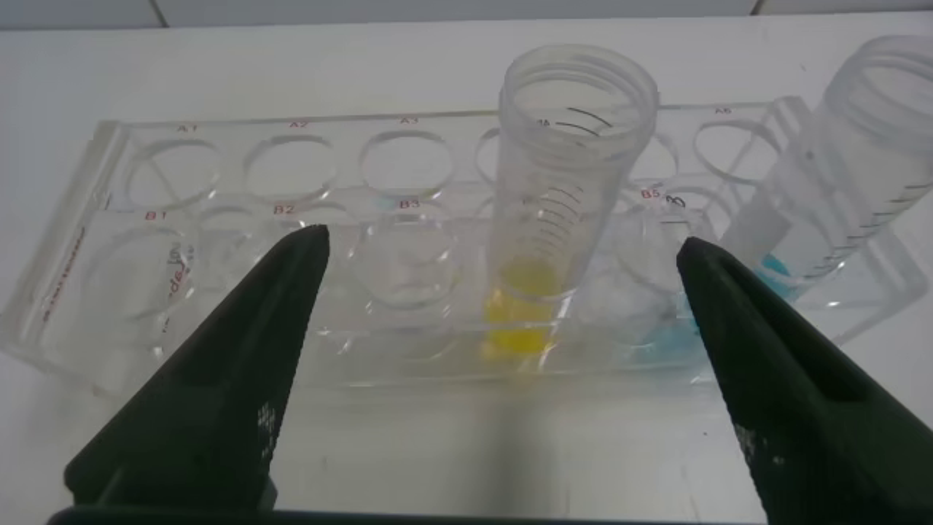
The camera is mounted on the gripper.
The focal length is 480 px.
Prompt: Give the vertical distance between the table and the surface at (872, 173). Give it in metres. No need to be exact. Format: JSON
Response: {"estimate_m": 0.11}

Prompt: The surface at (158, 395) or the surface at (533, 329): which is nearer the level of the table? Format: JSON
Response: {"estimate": "surface at (533, 329)"}

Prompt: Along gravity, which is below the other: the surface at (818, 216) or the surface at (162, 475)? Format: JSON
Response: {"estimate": "surface at (818, 216)"}

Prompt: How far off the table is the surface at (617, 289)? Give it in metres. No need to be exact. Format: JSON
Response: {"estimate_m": 0.02}

